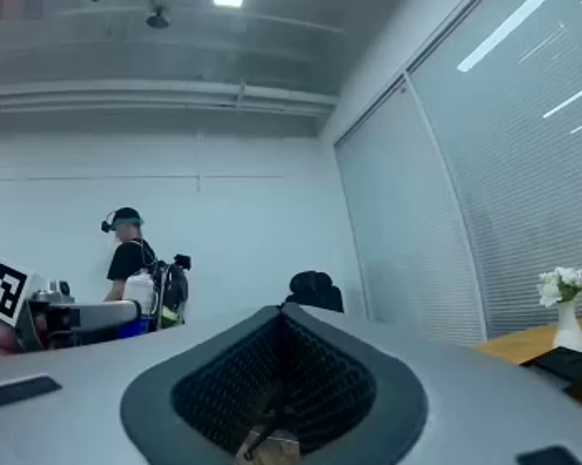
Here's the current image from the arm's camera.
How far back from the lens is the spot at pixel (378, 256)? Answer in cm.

roughly 204.0 cm

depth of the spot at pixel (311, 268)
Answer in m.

roughly 2.343 m

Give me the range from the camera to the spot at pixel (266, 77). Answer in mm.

roughly 2444 mm

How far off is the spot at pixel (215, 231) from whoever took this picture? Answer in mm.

roughly 2163 mm

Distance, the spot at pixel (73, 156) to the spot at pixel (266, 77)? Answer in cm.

roughly 220.4 cm

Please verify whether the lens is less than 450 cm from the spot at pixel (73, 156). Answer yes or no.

yes

